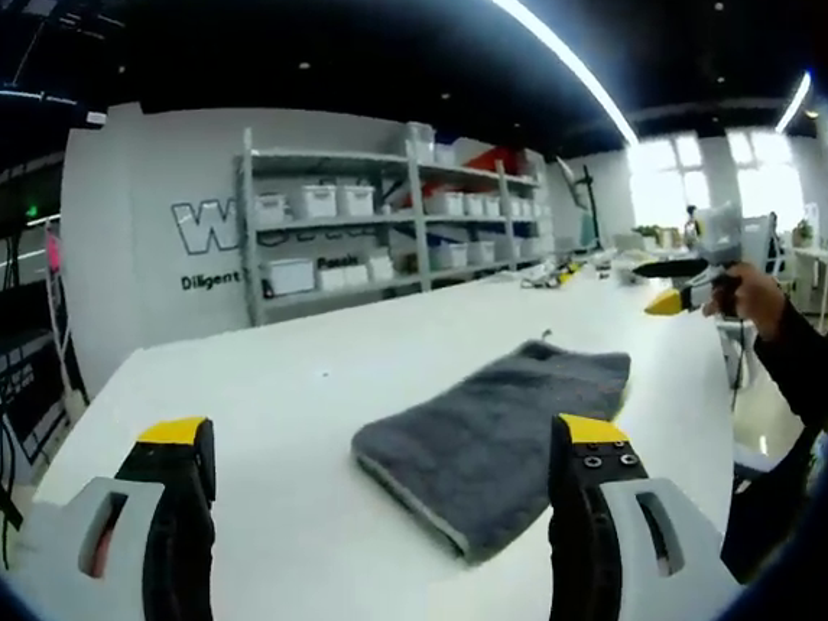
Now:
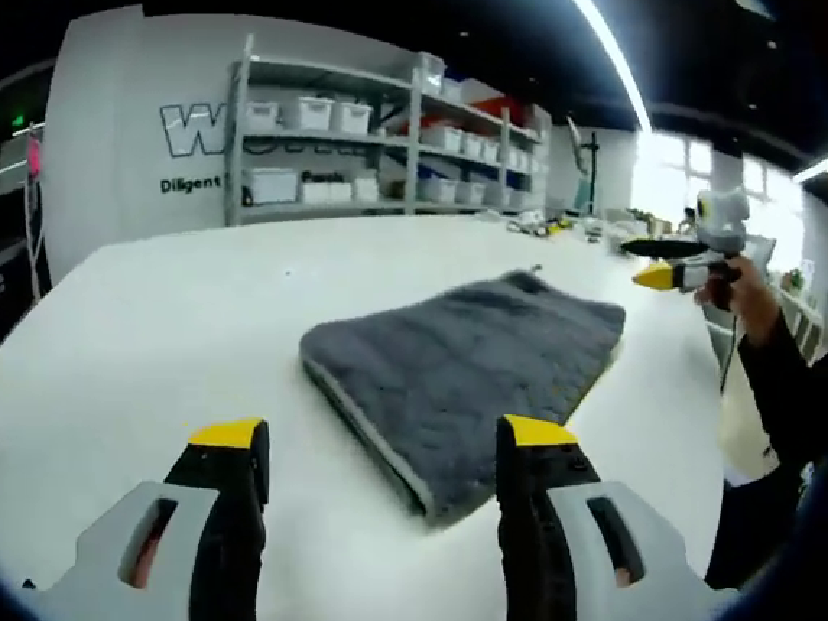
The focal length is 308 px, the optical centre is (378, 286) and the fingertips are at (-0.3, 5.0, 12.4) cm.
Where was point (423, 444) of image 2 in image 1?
[457, 508]
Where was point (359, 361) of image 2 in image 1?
[404, 453]
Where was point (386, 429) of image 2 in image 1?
[429, 501]
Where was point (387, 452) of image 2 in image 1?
[432, 517]
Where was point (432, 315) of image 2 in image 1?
[458, 402]
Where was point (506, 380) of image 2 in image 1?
[523, 448]
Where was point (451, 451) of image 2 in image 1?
[480, 510]
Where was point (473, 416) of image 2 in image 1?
[495, 483]
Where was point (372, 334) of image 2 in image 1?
[409, 428]
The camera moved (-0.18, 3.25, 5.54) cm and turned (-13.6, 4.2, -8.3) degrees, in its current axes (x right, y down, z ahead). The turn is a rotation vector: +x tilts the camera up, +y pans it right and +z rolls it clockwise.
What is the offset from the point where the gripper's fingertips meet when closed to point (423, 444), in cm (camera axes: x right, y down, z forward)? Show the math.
Match in image 1: (457, 508)
Lens distortion: too large to triangulate
Estimated depth ≈ 14.9 cm
Right of the camera ≈ 2.5 cm
Down from the camera ≈ 8.5 cm
From the fingertips = (right, down, depth) - fingertips = (2.5, 8.5, 14.9) - (-0.3, 5.0, 12.4) = (2.8, 3.5, 2.5) cm
Would closing now pinch that exact spot? no
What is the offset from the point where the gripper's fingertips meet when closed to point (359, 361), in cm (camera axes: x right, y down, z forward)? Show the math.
Match in image 1: (404, 453)
Lens distortion: too large to triangulate
Estimated depth ≈ 21.3 cm
Right of the camera = (x - centre x) * depth / focal length = (359 - 378) * 21.3 / 308 = -1.3 cm
Down from the camera = (y - centre y) * depth / focal length = (361 - 286) * 21.3 / 308 = 5.2 cm
From the fingertips = (right, down, depth) - fingertips = (-1.3, 5.2, 21.3) - (-0.3, 5.0, 12.4) = (-1.0, 0.2, 8.9) cm
Would closing now pinch that exact spot? no
